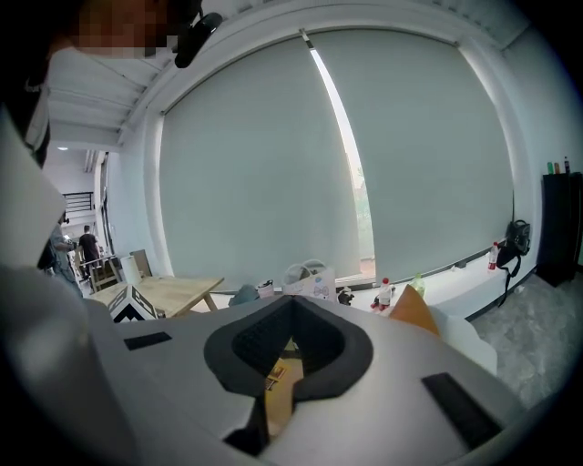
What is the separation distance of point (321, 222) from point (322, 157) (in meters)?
0.394

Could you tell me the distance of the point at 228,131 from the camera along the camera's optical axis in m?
0.832

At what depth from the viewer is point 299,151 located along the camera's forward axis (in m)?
0.771

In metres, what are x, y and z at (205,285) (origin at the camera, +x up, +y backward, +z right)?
(-0.311, -0.650, -0.484)

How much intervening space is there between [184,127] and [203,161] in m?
0.523

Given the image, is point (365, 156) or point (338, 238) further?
point (338, 238)

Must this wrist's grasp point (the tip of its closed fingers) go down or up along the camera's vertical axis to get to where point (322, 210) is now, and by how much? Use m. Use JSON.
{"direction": "up", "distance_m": 0.162}

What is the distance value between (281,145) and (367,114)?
1.824 ft

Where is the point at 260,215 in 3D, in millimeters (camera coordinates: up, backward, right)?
(89, -886, -215)

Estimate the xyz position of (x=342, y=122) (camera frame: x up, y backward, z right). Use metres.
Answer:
(0.641, -0.683, 0.290)

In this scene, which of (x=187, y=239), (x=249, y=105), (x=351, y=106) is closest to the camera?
(x=351, y=106)

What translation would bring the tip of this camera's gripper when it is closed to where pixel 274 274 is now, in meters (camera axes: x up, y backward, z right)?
(-0.269, -0.832, -0.128)

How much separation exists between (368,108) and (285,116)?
513 mm

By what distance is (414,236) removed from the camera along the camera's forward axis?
652 millimetres

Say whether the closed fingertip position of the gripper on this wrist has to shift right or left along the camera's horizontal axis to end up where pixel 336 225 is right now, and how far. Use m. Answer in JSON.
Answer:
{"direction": "right", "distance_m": 0.268}

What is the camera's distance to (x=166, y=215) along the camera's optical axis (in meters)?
1.038

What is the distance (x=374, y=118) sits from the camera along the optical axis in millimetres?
599

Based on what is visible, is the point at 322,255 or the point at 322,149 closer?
the point at 322,149

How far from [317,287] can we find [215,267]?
810 millimetres

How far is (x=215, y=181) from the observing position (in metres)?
0.909

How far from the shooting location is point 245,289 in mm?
916

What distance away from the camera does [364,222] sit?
30.66 inches

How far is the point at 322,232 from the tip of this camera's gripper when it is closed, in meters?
0.755

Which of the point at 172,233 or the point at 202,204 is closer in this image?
the point at 202,204

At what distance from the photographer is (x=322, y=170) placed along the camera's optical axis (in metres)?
0.768

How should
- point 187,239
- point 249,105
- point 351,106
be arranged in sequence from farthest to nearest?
point 187,239 → point 249,105 → point 351,106

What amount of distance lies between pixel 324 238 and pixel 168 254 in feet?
4.839
